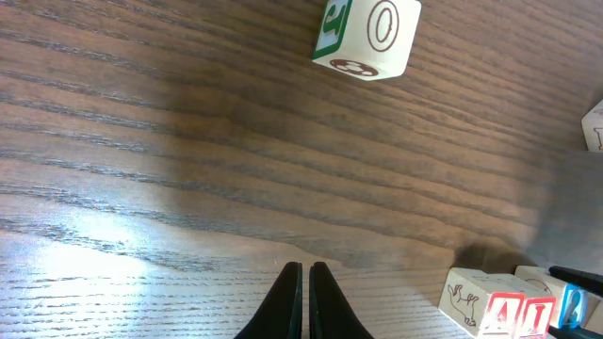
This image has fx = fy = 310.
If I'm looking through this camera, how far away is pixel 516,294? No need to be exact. 7 inches.
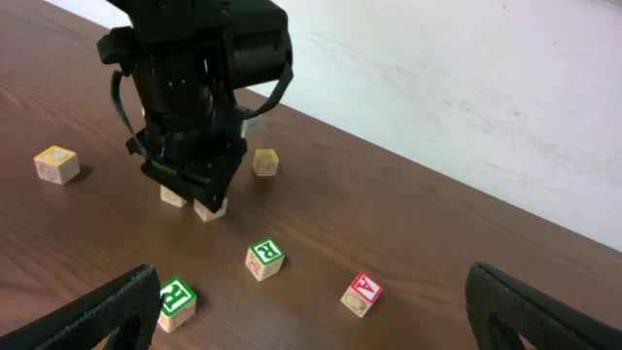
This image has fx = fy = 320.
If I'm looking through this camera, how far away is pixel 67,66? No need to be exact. 23 inches.
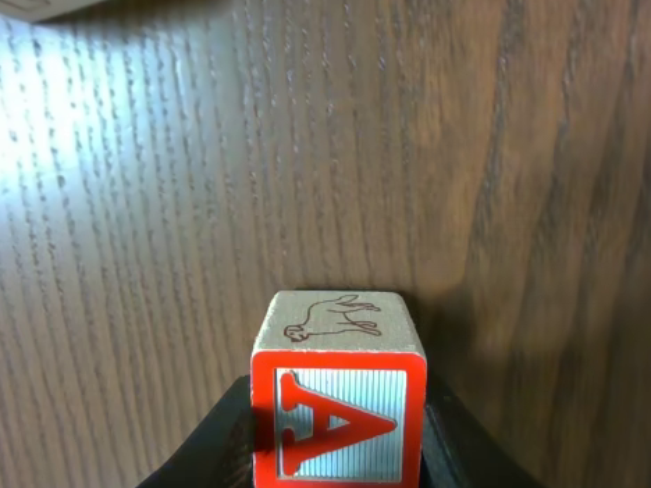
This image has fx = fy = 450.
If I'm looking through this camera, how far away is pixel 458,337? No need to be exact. 4 inches.
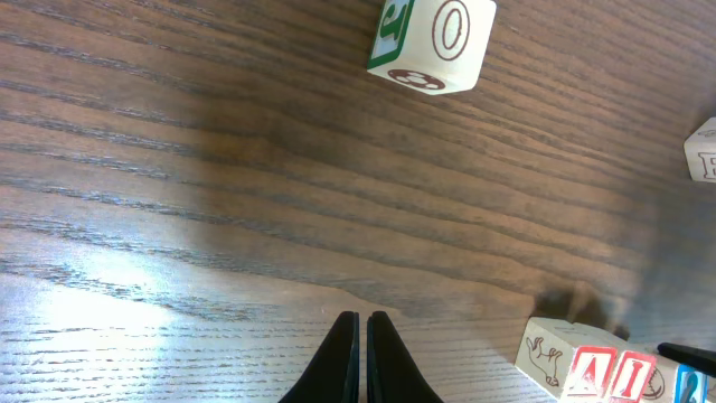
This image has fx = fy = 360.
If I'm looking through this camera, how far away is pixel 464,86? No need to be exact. 5 inches.
